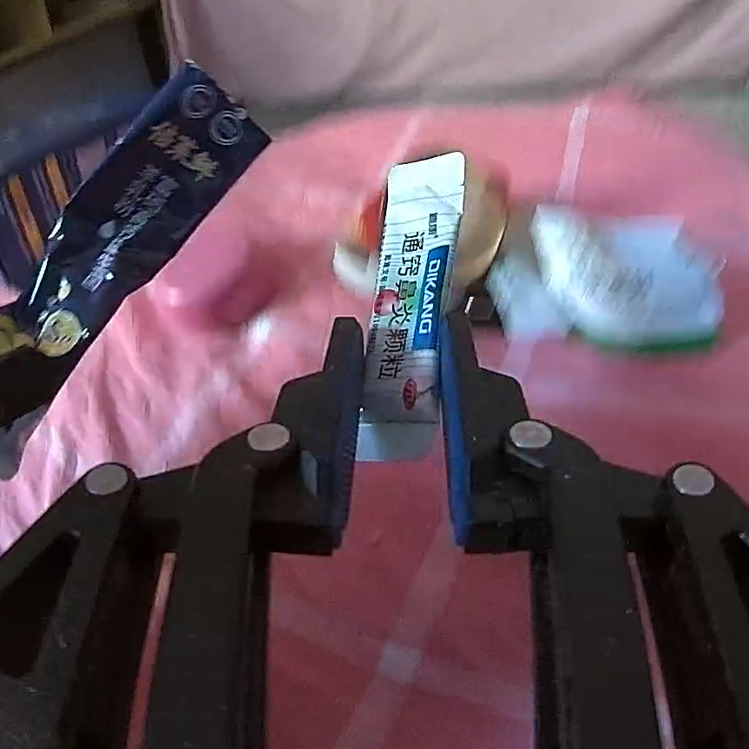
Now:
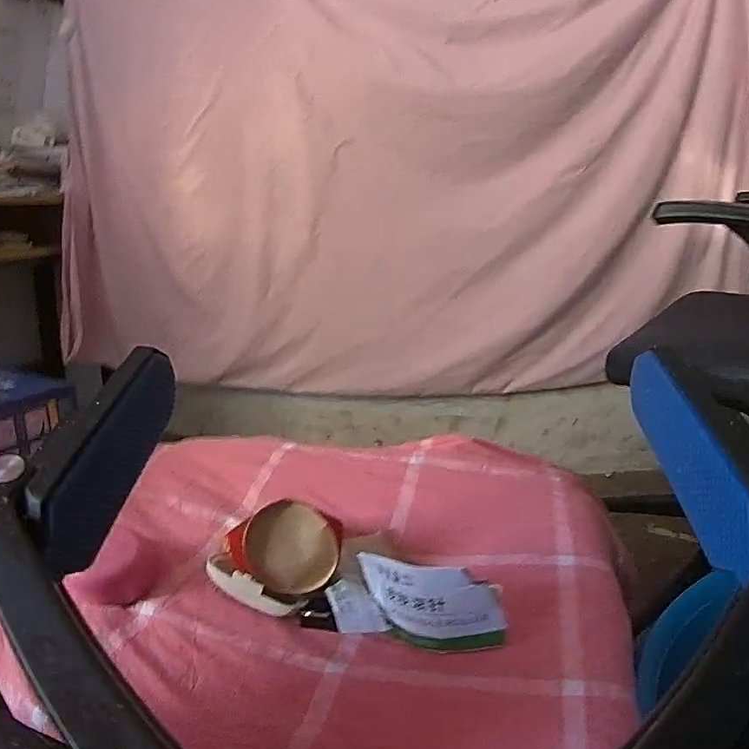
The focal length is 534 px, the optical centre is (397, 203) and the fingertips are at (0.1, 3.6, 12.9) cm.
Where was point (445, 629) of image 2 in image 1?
[650, 323]
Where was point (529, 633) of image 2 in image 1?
[742, 335]
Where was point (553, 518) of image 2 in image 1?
[743, 190]
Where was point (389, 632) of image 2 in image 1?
[570, 334]
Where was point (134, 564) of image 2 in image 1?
[245, 272]
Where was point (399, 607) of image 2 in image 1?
[589, 293]
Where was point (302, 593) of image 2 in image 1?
[457, 284]
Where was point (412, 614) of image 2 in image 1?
[607, 301]
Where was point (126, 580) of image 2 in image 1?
[235, 293]
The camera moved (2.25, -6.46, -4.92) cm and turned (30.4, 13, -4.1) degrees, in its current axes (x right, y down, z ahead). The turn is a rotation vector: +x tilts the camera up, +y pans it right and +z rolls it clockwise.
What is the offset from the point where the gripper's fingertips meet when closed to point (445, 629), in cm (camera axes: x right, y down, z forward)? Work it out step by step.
In image 1: (650, 323)
Lens distortion: too large to triangulate
Depth by eye ≈ 17.8 cm
Right of the camera ≈ 2.1 cm
Down from the camera ≈ 18.7 cm
From the fingertips = (right, down, depth) - fingertips = (2.1, 18.7, 17.8) - (0.1, 3.6, 12.9) = (2.0, 15.1, 4.9) cm
Between the fingers? no
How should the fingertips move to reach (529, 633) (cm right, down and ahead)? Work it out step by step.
In image 1: (742, 335)
Lens distortion: too large to triangulate
Depth by eye ≈ 18.5 cm
Right of the camera ≈ 6.3 cm
Down from the camera ≈ 20.3 cm
From the fingertips = (right, down, depth) - fingertips = (6.3, 20.3, 18.5) - (0.1, 3.6, 12.9) = (6.2, 16.7, 5.6) cm
Between the fingers? no
